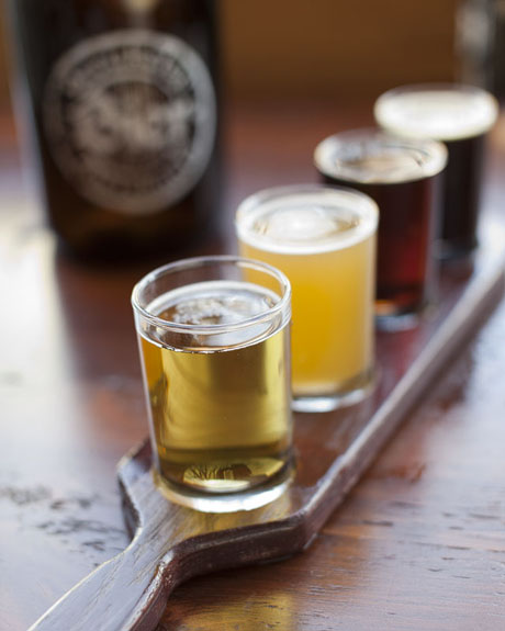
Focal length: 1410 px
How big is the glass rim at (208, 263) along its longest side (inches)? 2.4 in end to end.
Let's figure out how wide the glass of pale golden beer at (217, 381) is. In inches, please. About 2.1 in, judging by the image.
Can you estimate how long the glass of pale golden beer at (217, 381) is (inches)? close to 3.7 in
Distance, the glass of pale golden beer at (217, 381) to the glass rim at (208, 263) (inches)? Roughly 2.3 in in a straight line.
